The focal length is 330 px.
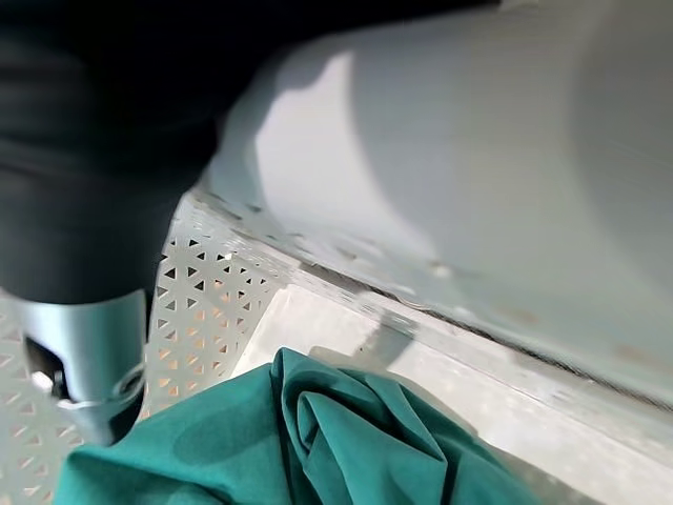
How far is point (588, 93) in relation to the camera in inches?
1.49

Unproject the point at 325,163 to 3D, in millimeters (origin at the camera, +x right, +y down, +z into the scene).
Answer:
(1, -20, 63)

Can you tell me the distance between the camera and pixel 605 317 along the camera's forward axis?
4.8 cm

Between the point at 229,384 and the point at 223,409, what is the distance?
0.60 inches

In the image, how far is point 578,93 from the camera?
0.038 metres

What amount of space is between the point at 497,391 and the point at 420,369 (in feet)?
0.155

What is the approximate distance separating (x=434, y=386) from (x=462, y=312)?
150 mm

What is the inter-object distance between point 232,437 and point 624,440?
0.592 ft

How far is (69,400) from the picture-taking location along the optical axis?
0.246ft

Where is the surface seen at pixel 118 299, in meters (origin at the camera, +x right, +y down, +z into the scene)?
(-0.040, 0.006, 0.066)

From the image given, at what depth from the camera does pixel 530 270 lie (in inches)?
2.46

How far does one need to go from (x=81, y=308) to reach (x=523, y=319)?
3.31 inches

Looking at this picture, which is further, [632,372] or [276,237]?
[276,237]

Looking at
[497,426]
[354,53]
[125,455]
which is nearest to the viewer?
[354,53]

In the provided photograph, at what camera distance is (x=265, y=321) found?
0.298 meters

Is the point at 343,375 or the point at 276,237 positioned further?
the point at 343,375

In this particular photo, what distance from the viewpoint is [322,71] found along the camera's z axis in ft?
0.163

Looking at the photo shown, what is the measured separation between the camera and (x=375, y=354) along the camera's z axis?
0.798 ft

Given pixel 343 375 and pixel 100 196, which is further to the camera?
pixel 343 375

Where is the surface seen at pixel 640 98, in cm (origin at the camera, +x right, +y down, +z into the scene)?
(3.4, -1.8, 3.5)

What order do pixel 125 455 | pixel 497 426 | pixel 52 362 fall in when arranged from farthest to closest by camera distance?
pixel 497 426 > pixel 125 455 > pixel 52 362

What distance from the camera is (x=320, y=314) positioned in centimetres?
27.7
